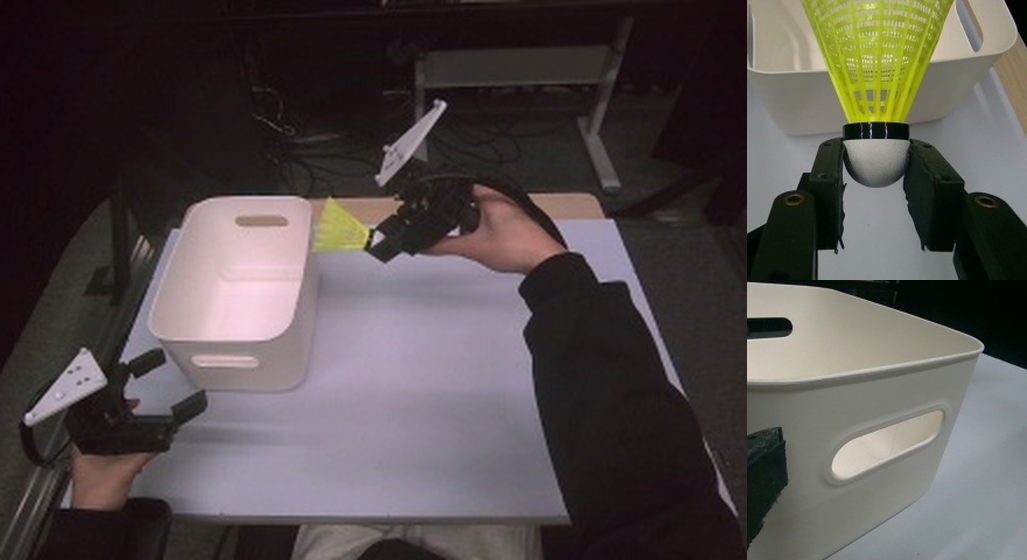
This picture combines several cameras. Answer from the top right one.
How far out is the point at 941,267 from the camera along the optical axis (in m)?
0.300

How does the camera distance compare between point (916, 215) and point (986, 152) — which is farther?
point (986, 152)

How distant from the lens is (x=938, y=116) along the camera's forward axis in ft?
1.161

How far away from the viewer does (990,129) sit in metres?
0.386

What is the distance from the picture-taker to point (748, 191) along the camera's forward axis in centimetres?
28.6

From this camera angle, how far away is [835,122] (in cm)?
29.6

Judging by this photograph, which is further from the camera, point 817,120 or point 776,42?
point 776,42

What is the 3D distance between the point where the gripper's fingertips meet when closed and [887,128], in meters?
0.024

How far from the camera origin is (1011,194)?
354mm

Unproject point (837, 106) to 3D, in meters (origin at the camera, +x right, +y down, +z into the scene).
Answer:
(-0.052, -0.035, 0.260)

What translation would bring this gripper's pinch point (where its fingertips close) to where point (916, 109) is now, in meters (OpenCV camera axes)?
(0.042, -0.043, 0.197)

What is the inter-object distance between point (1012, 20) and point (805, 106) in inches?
8.37

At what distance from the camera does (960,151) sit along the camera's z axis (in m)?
0.364

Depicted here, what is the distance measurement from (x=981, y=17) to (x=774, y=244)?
316 millimetres

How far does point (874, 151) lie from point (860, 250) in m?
0.233

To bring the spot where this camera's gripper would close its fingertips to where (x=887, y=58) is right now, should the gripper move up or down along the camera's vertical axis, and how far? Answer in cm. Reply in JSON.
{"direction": "up", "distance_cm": 3.4}

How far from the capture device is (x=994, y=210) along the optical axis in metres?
0.070

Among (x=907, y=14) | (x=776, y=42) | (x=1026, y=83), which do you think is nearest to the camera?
(x=907, y=14)

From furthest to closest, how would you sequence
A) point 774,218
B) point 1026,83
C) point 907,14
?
1. point 1026,83
2. point 907,14
3. point 774,218

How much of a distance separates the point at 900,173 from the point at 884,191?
0.753 feet

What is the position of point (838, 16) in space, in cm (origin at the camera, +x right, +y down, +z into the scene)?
(-1.6, -4.0, 8.1)

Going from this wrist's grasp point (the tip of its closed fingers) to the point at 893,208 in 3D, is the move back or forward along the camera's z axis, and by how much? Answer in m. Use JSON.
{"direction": "forward", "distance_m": 0.203}

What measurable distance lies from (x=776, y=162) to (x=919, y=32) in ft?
0.903

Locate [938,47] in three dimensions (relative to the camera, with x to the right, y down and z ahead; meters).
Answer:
(0.071, -0.131, 0.372)

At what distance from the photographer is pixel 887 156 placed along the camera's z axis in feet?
0.307

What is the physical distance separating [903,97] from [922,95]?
0.615 feet

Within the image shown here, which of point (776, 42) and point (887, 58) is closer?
point (887, 58)
